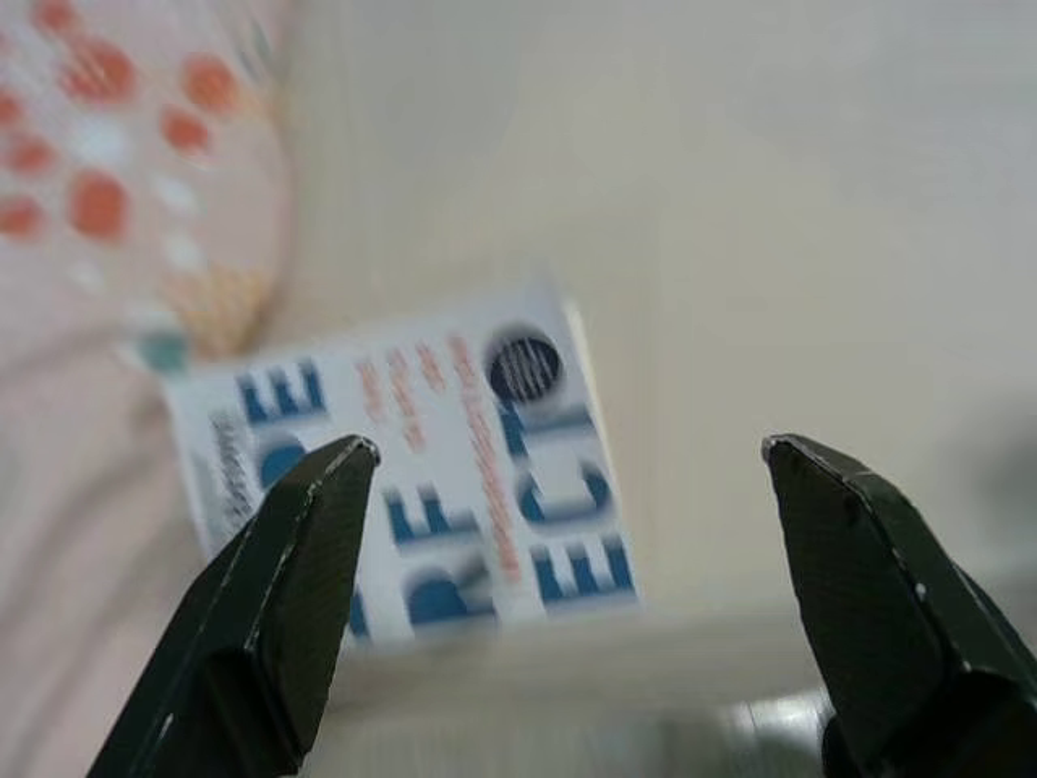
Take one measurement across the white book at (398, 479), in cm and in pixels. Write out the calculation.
Actual size ~ 13.8 cm
Edge pixels: (365, 328), (430, 624)
Size in the image = sqrt((430 - 365)**2 + (624 - 328)**2) = 303 px
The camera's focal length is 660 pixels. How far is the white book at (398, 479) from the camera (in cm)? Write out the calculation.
Distance = focal length * actual size / size in the image = 660 * 13.8 / 303 = 30.1 cm
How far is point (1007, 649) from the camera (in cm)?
6.3
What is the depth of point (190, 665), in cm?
6.3
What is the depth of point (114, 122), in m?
0.342
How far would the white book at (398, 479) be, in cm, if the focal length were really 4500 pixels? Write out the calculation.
Distance = focal length * actual size / size in the image = 4500 * 13.8 / 303 = 205.0 cm
